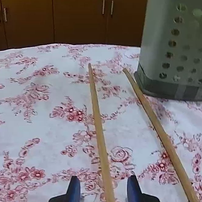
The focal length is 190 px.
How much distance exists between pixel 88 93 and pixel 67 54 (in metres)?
0.122

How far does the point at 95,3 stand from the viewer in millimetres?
1201

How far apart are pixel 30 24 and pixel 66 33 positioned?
0.280m

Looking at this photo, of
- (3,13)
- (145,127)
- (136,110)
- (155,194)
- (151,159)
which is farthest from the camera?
(3,13)

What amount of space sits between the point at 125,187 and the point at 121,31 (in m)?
1.359

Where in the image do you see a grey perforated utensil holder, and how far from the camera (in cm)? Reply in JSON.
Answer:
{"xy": [189, 49], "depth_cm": 19.5}

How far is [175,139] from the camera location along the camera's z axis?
18.2 cm

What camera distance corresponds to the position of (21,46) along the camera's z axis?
134.2 cm

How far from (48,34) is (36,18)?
0.502ft

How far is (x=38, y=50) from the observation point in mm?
331

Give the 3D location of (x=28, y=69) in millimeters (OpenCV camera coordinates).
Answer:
(-113, -53, 278)

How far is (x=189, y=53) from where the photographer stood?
0.648 ft

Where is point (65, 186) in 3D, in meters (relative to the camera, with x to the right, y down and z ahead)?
(-0.028, 0.067, 0.135)

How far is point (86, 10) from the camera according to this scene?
48.50 inches

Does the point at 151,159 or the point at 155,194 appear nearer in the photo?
the point at 155,194

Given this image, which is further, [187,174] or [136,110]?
[136,110]

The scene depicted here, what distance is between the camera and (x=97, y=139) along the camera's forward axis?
175 millimetres

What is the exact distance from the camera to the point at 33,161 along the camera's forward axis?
0.497ft
